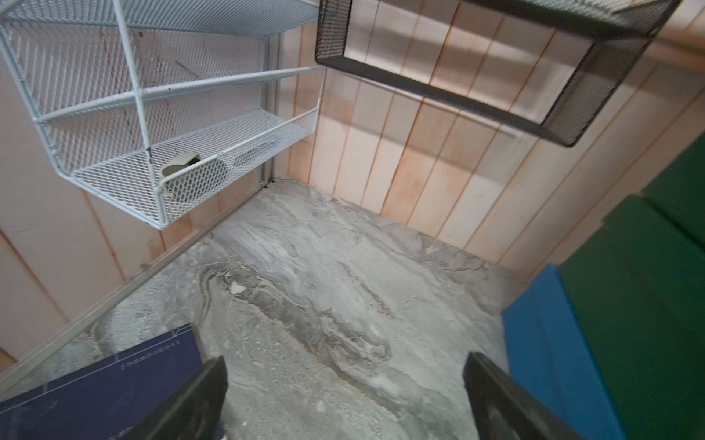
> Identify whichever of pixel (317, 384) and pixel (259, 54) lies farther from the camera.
pixel (259, 54)
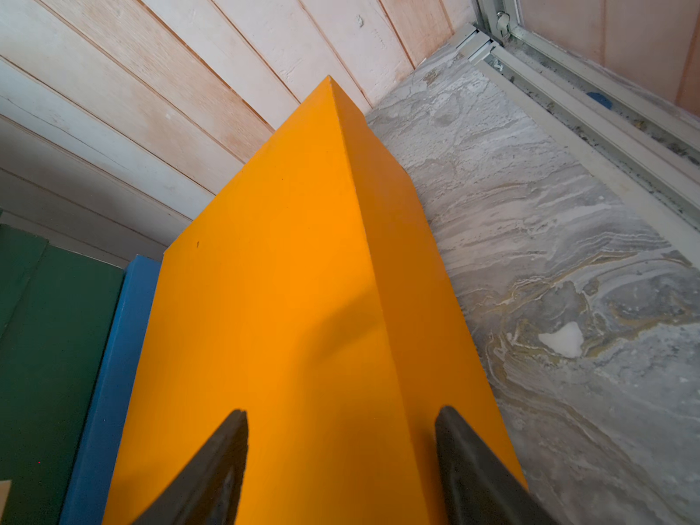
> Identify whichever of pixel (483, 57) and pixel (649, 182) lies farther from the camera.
pixel (483, 57)
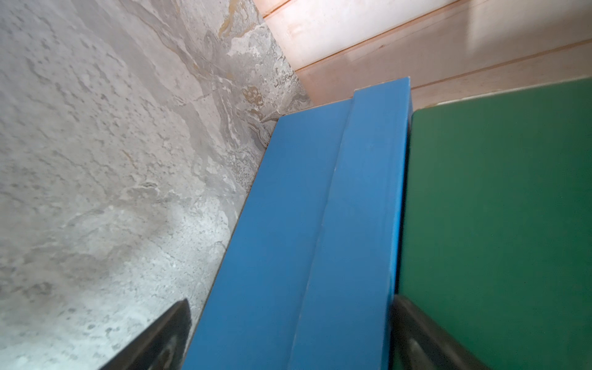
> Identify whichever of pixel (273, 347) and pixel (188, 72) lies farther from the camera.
pixel (188, 72)
